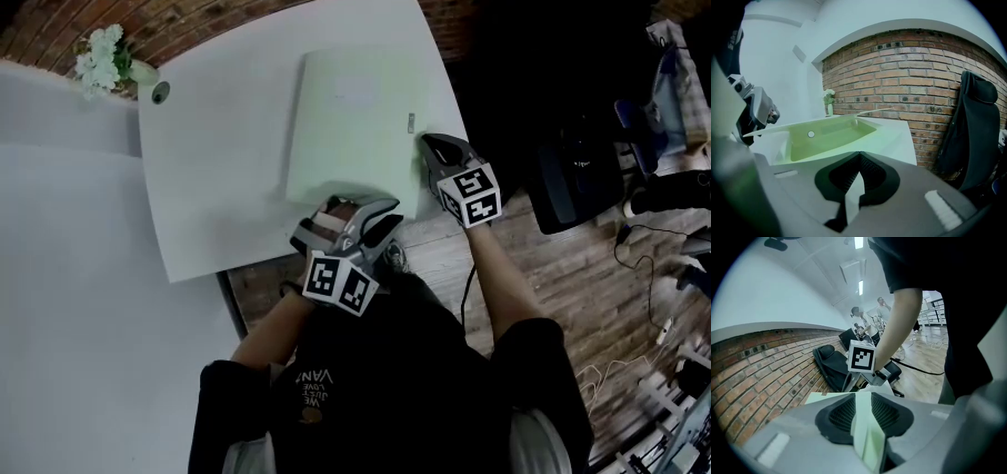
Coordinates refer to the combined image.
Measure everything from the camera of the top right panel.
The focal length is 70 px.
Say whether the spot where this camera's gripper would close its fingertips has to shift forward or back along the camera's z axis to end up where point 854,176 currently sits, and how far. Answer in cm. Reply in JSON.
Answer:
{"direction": "back", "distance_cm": 2.0}

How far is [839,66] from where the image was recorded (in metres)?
0.599

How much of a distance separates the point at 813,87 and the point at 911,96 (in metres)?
0.967

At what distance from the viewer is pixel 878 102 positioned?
506mm

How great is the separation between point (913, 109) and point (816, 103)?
960mm

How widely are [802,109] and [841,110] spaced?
1.449ft

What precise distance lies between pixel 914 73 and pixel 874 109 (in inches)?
14.76

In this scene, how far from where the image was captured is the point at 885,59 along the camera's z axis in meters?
0.397

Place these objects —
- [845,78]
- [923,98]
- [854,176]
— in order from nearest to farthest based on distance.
[854,176] → [923,98] → [845,78]

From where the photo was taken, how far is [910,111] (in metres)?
0.409

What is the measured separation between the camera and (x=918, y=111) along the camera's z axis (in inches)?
15.10

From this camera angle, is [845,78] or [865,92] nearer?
[865,92]

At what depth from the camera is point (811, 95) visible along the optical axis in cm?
69.7

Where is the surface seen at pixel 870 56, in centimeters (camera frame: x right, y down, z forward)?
(8.4, -47.8, 43.7)

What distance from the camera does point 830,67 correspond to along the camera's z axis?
65.6 cm

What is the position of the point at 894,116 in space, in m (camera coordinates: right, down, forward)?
(0.249, -0.009, 0.474)

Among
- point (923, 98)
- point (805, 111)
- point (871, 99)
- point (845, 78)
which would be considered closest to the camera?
point (923, 98)

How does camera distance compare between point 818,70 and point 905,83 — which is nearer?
point 905,83

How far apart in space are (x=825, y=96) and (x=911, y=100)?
731 millimetres

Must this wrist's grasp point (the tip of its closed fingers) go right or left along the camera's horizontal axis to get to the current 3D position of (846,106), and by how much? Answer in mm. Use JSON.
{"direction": "left", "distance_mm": 126}

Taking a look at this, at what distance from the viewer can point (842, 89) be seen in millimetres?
646

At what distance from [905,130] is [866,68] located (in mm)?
509

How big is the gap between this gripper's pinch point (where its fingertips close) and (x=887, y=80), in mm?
497

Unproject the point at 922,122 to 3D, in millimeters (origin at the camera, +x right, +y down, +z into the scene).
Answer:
(429, 32, 380)

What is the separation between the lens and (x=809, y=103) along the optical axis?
69.5cm

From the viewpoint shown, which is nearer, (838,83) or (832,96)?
(838,83)

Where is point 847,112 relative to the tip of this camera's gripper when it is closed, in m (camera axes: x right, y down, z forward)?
(-0.119, -0.111, 0.575)
